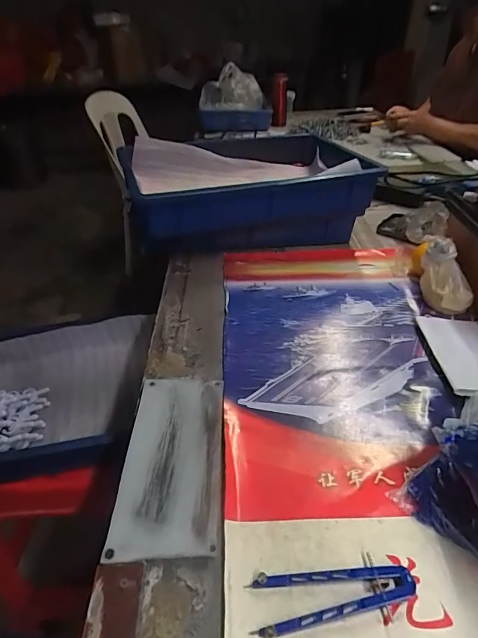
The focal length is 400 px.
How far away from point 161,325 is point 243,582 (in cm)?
35.5

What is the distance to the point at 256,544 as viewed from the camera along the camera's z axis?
34.1 cm

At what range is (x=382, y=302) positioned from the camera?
0.626m

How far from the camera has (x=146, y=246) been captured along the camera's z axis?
5.764 feet

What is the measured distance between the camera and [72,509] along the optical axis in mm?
613

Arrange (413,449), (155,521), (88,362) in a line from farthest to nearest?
(88,362), (413,449), (155,521)

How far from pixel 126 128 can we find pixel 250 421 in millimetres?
1885

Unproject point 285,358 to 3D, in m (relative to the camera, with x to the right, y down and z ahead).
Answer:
(0.061, 0.051, 0.525)

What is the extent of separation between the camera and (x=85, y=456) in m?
0.559

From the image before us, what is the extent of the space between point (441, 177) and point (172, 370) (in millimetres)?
745

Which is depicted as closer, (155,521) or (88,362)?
(155,521)

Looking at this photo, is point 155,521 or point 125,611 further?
point 155,521

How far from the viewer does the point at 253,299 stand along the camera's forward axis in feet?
2.103

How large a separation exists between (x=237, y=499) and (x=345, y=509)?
0.098 metres

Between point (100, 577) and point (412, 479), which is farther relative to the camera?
point (412, 479)

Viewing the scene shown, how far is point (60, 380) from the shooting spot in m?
0.775

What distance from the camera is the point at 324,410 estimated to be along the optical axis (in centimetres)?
45.6

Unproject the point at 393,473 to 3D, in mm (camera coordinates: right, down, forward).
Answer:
(151, 151, 392)

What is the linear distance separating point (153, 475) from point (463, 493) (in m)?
0.276

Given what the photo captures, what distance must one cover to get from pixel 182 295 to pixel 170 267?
0.094m

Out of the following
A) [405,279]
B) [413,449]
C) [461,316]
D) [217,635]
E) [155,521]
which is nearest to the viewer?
[217,635]

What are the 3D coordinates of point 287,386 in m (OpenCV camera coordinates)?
(0.059, 0.081, 0.485)

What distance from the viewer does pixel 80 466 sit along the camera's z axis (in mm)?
577
